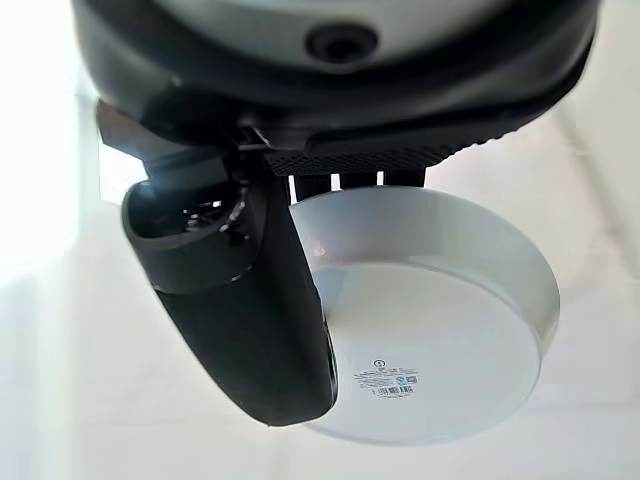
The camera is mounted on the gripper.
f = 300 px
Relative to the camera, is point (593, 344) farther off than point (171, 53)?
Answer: Yep
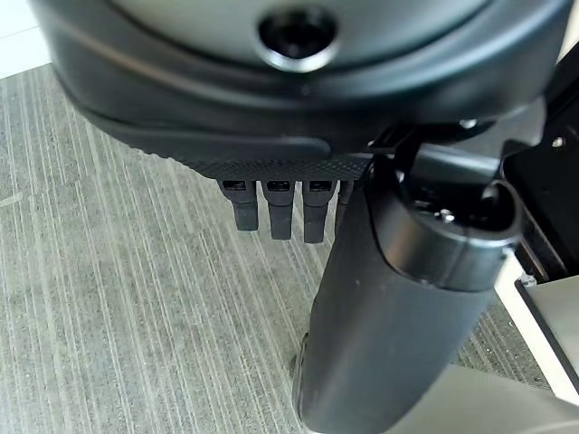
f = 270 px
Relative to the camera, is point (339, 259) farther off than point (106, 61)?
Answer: Yep
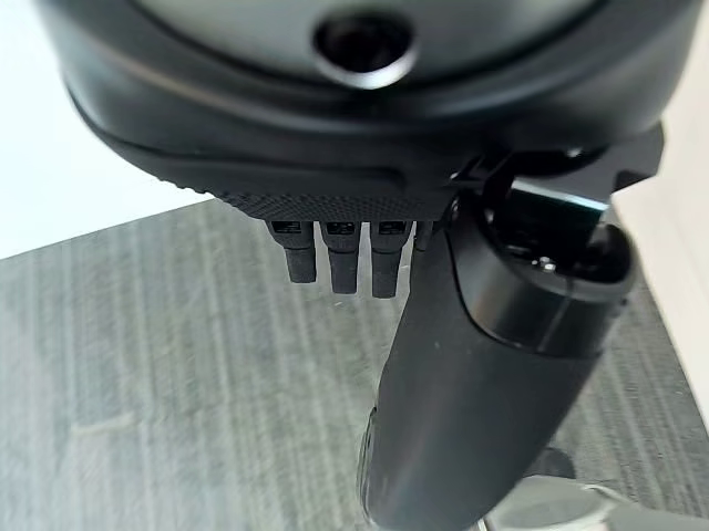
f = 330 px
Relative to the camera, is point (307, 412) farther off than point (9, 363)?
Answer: Nope
